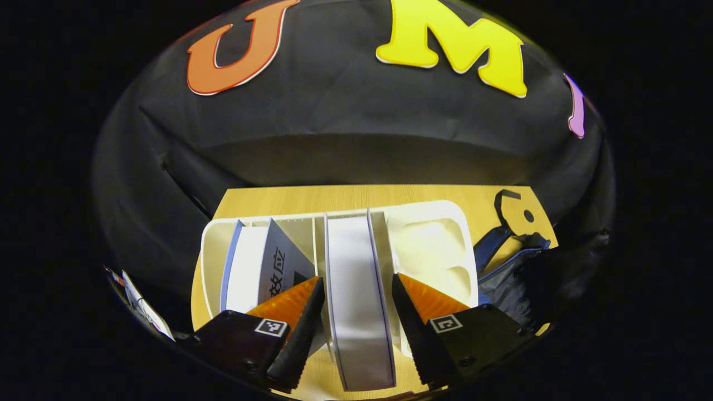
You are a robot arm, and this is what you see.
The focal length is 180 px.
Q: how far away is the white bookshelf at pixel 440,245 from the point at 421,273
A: approximately 45 mm
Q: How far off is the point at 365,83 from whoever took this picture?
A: approximately 243 mm
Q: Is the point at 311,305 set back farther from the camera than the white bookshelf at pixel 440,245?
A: nope
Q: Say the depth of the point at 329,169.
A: approximately 413 mm
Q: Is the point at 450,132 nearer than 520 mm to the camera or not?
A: yep
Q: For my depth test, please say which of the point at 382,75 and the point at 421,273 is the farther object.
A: the point at 382,75
